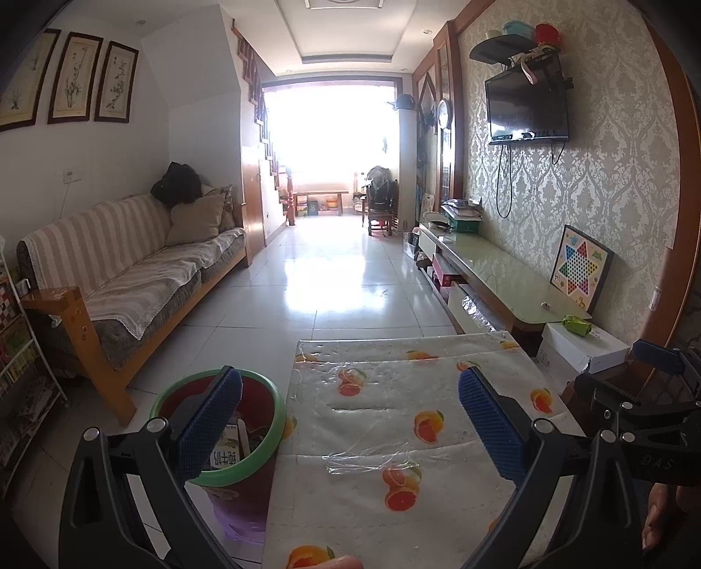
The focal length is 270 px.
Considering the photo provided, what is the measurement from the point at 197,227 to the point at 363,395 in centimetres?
192.5

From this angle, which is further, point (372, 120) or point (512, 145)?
point (372, 120)

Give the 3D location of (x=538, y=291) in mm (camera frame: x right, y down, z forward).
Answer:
(791, -15, 940)

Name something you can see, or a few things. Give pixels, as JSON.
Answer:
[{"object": "trash bin", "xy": [259, 442]}]

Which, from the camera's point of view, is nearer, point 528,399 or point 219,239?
point 528,399

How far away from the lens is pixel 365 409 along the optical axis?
42.9 cm

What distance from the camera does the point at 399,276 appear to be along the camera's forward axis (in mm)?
2148

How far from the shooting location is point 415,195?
313.9 centimetres

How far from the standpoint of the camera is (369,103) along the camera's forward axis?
11.050 feet

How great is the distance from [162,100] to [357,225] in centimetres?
318.7

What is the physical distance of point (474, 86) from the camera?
4.758ft

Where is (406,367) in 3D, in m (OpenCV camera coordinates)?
(0.112, 0.147, 0.527)

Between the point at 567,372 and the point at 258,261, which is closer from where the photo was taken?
the point at 567,372

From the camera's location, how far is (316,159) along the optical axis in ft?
12.86

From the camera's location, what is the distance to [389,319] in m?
1.55

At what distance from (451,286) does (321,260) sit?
1.41 metres

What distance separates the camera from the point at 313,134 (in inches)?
143.81

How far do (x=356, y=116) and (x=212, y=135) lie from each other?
96.46 inches
